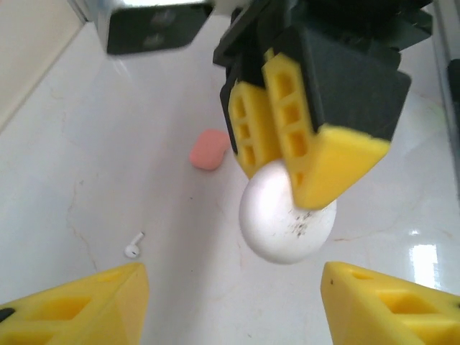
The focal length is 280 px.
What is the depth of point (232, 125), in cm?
15.0
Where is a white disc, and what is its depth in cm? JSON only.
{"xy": [287, 215], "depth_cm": 11.6}
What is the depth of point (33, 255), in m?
0.36
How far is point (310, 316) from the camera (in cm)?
27.0
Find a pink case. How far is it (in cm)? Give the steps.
Pixel: (209, 149)
Endpoints: (201, 169), (221, 131)
Size in pixels = √((221 - 201)² + (169 - 131)²) = 43 px
Physical size ≈ 6.0 cm
Depth = focal length × physical size / size in pixels = 280 × 6.0 / 43 = 39.1 cm
